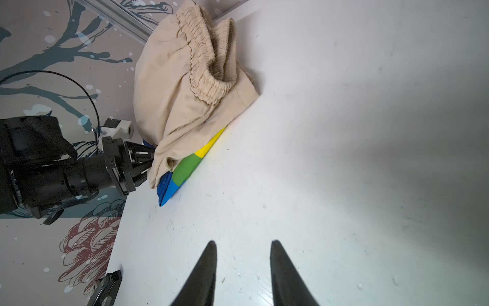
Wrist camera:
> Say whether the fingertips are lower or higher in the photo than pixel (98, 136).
Lower
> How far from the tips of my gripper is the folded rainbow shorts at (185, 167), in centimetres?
About 23.3 centimetres
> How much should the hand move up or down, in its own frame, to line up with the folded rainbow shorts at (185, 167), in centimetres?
Down: 7.4 centimetres
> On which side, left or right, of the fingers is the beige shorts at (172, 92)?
Left
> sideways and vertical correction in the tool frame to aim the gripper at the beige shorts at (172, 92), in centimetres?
Left: 11.1 centimetres / up: 4.1 centimetres
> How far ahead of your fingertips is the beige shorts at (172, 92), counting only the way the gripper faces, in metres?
About 0.226 metres
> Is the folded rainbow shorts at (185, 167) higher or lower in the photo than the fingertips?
Higher
